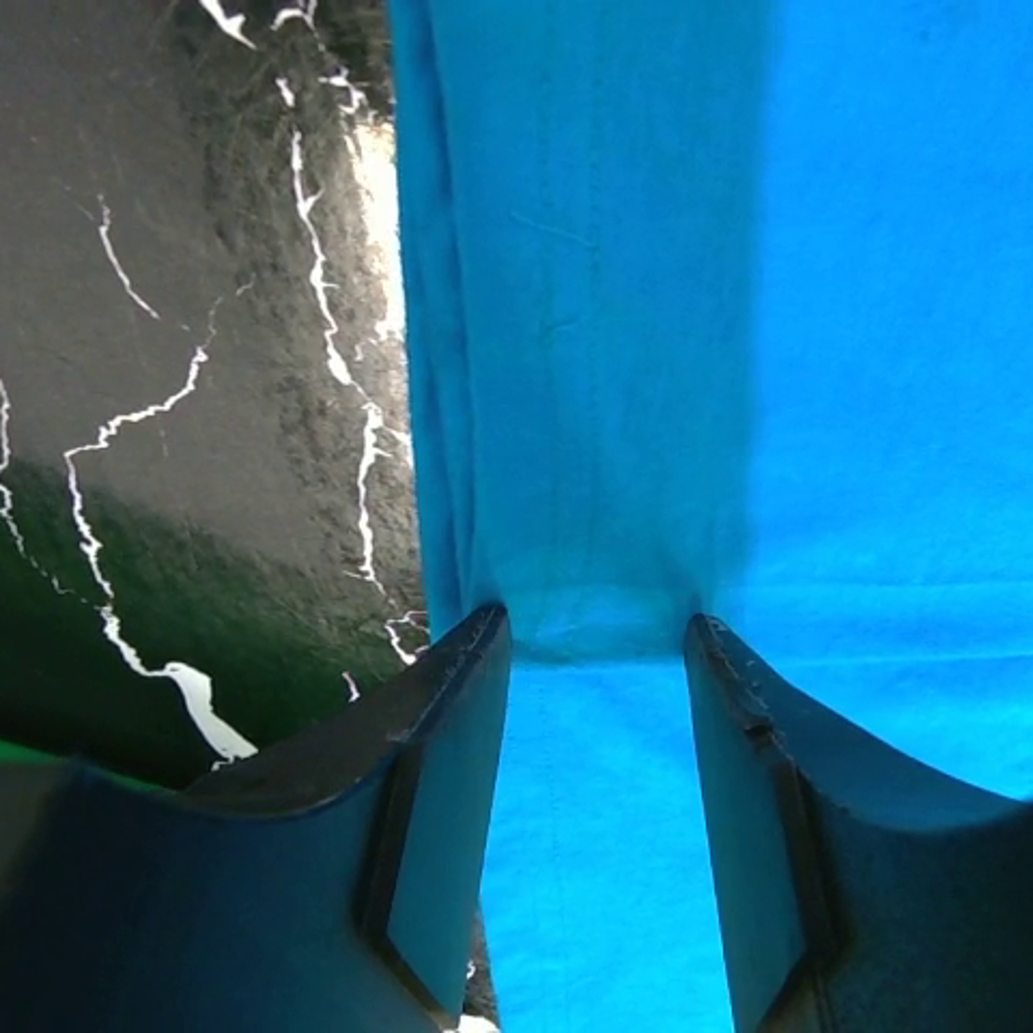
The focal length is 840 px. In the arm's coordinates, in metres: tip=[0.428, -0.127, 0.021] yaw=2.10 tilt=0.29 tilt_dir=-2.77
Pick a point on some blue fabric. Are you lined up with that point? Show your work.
Blue fabric: at (853, 332)
Spot straight below the gripper: (594, 617)
Gap right in the picture ≈ 0.038 m
Gap up in the picture ≈ 0.054 m
Picture right, in the arm's axes = (cos(yaw), sin(yaw)) = (cos(2.10), sin(2.10)) = (-0.505, 0.863)
Picture up, in the arm's axes = (-sin(yaw), cos(yaw)) = (-0.863, -0.505)
Move = gap right × picture right + gap up × picture up = 0.038 × (-0.505, 0.863) + 0.054 × (-0.863, -0.505) = (-0.066, 0.006) m
Target = tip + move = (0.428, -0.127) + (-0.066, 0.006) = (0.362, -0.121) m
Length of the move = √((-0.066)² + 0.006²) = 0.066 m
Lined up (within 0.02 m)? 0.066 ≥ 0.02, so no
